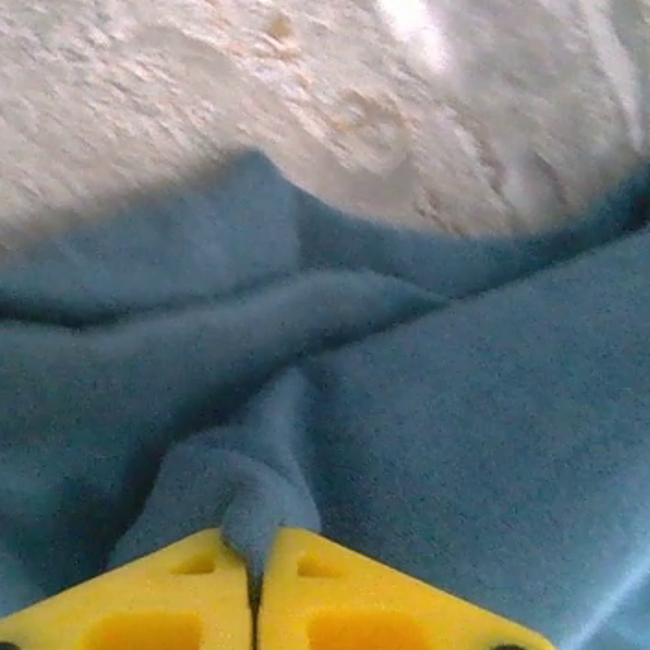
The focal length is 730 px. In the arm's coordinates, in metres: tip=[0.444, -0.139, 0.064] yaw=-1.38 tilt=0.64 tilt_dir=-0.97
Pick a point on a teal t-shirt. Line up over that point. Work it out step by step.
Teal t-shirt: at (475, 412)
Where the gripper would land: (141, 478)
Error right in the image ≈ 0.060 m
Error up in the image ≈ 0.005 m
Image right, in the arm's axes = (cos(yaw), sin(yaw)) = (cos(-1.38), sin(-1.38)) = (0.190, -0.982)
Image up, in the arm's axes = (-sin(yaw), cos(yaw)) = (0.982, 0.190)
Move = error right × image right + error up × image up = 0.060 × (0.190, -0.982) + 0.005 × (0.982, 0.190) = (0.016, -0.058) m
Target = tip + move = (0.444, -0.139) + (0.016, -0.058) = (0.460, -0.197) m
Distance to move = √(0.016² + (-0.058)²) = 0.060 m
Lined up already (within 0.02 m)? 0.060 ≥ 0.02, so no
